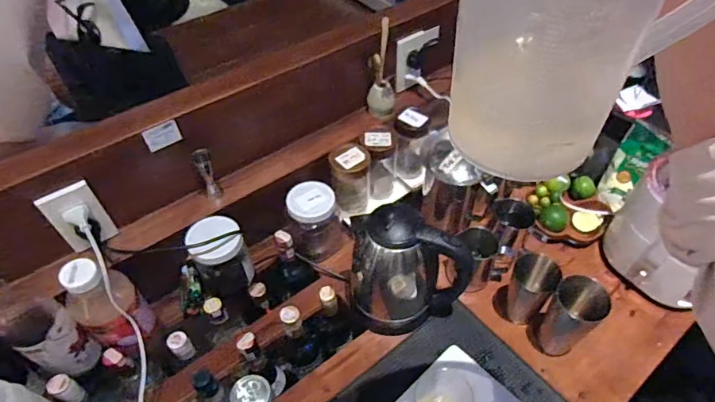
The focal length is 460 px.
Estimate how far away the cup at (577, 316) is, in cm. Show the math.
Edges: (595, 280), (545, 355)
Actual size ≈ 15.4 cm
Size in the image = √((595 - 545)² + (355 - 280)²) = 90 px
Depth = focal length · actual size / size in the image = 460 · 15.4 / 90 = 78.7 cm
